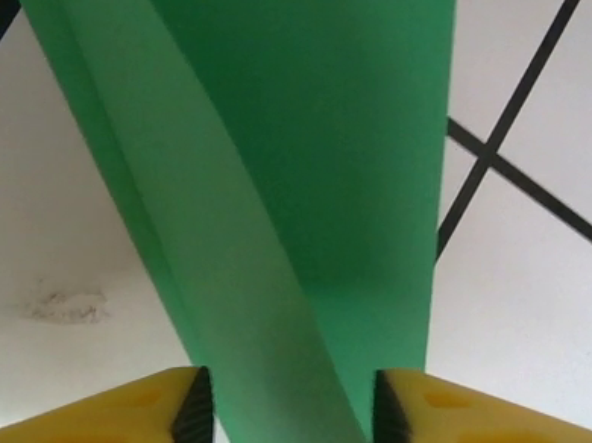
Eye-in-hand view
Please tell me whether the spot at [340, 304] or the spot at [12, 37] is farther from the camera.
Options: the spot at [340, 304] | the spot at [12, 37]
the spot at [340, 304]

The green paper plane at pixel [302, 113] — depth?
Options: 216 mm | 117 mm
117 mm

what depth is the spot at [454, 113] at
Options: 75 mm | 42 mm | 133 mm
133 mm

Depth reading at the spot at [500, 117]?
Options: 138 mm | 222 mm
138 mm

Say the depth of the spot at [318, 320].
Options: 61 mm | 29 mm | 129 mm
129 mm

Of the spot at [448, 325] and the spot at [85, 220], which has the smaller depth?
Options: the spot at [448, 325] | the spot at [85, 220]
the spot at [85, 220]

